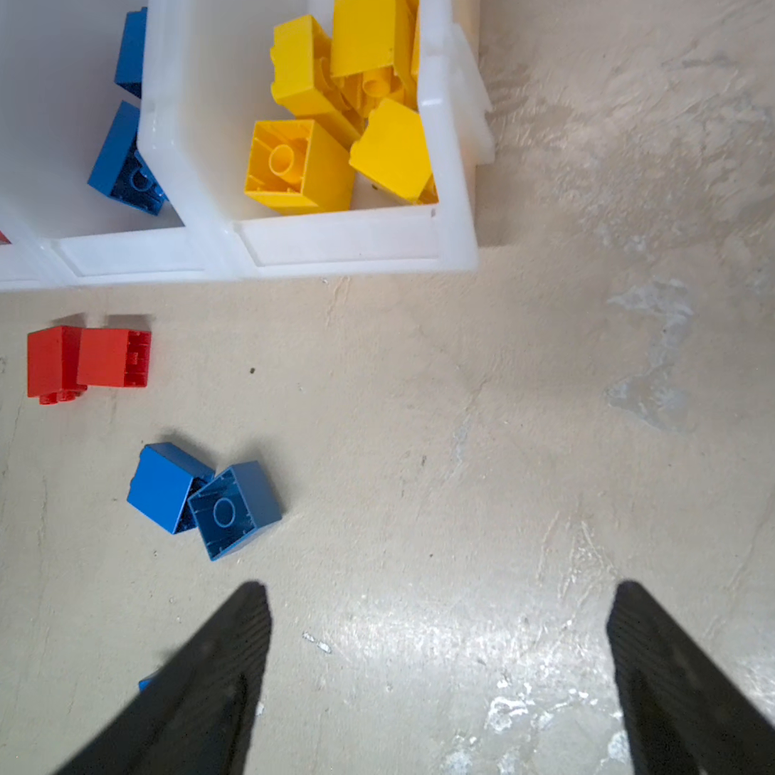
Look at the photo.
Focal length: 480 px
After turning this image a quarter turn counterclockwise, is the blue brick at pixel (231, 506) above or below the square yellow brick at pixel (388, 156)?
below
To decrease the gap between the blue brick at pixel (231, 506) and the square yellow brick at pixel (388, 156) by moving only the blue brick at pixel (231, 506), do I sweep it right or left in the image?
right
